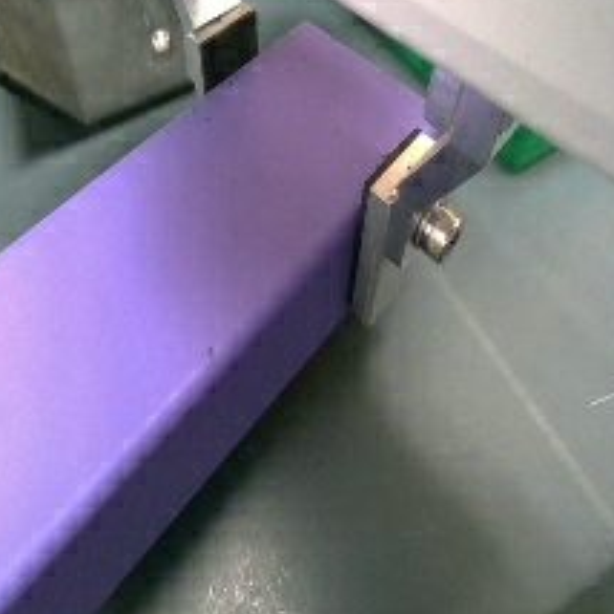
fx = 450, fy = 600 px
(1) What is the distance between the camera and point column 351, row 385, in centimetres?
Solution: Looking through the camera, point column 351, row 385 is about 14.8 cm away.
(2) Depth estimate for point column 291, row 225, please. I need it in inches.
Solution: The camera is separated from point column 291, row 225 by 4.7 in.
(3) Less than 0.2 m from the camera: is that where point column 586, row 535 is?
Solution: Yes.
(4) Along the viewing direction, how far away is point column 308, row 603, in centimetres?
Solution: From the lens, point column 308, row 603 is about 11.9 cm away.
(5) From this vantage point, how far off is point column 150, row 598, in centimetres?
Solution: In camera coordinates, point column 150, row 598 has a depth of 11.8 cm.
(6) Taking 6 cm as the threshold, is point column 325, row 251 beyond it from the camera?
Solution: Yes.
